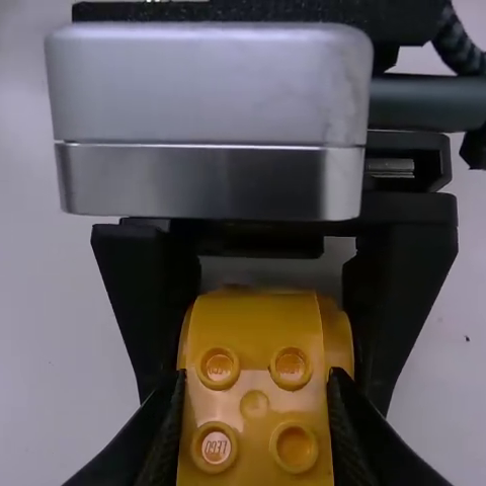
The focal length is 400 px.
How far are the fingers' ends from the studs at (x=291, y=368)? 0.011m
